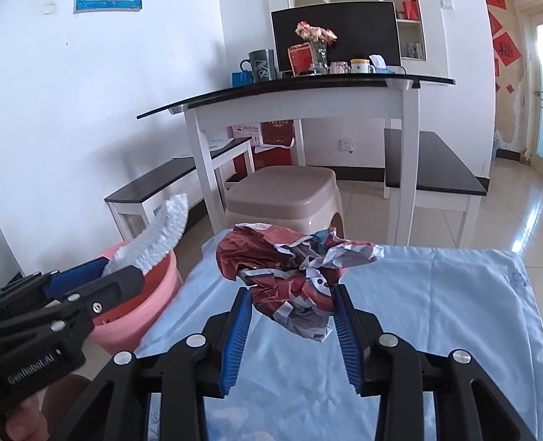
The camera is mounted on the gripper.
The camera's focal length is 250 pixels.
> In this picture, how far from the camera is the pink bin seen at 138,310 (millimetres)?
283 mm
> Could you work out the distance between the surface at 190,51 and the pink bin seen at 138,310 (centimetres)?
166.9 cm
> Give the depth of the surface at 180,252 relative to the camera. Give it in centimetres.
138.9 cm
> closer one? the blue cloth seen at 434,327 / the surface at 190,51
the blue cloth seen at 434,327
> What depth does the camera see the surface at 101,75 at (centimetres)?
83.7 cm
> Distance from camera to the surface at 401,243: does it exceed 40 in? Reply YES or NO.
NO
